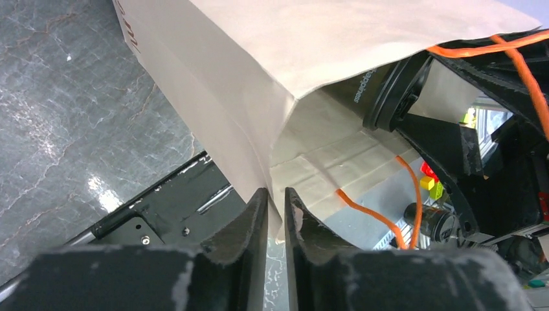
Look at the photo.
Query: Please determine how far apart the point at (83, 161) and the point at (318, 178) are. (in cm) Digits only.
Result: 25.8
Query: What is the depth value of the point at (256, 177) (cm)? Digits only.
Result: 14.5
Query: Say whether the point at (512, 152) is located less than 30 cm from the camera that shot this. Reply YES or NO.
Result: YES
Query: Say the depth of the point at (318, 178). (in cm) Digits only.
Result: 21.6
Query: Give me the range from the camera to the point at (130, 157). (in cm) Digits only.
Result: 32.8
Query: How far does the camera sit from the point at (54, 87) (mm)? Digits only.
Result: 271
